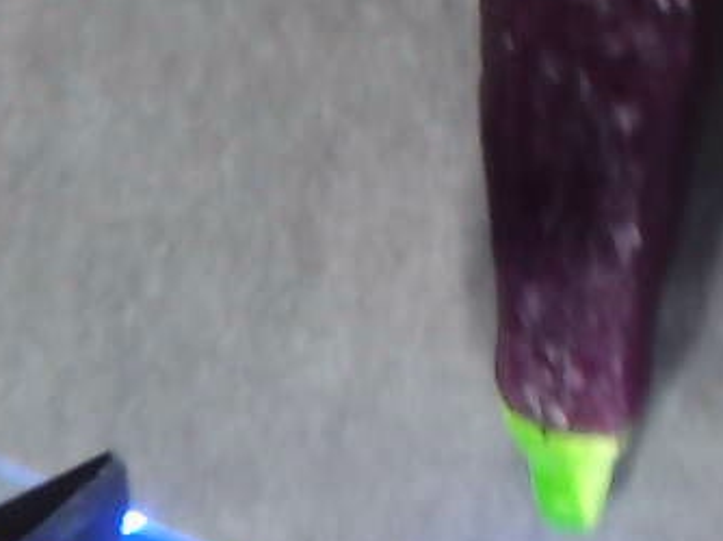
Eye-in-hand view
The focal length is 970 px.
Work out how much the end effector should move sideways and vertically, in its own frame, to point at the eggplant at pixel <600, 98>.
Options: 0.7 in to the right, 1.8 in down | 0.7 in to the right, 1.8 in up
0.7 in to the right, 1.8 in up
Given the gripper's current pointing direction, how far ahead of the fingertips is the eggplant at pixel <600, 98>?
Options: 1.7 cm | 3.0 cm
3.0 cm
